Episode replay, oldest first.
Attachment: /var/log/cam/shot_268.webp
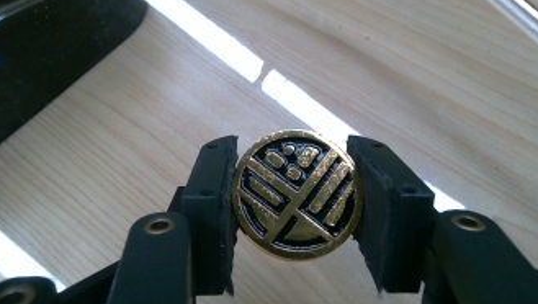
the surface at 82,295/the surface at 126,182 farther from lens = the surface at 126,182
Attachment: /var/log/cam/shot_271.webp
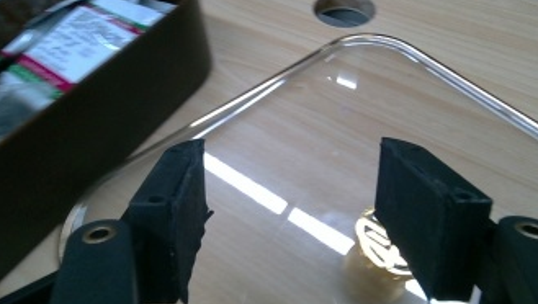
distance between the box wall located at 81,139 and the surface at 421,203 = 16 cm
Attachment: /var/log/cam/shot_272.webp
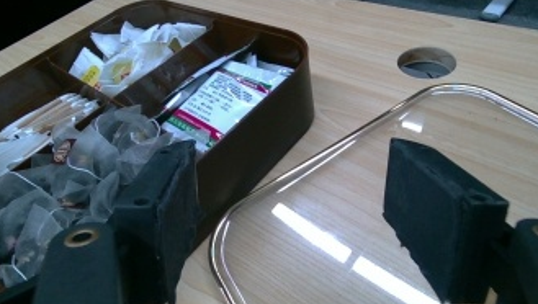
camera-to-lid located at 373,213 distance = 23 cm
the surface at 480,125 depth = 27 cm
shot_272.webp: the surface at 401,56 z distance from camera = 34 cm
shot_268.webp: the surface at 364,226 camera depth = 9 cm
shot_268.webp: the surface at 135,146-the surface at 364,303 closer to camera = the surface at 364,303
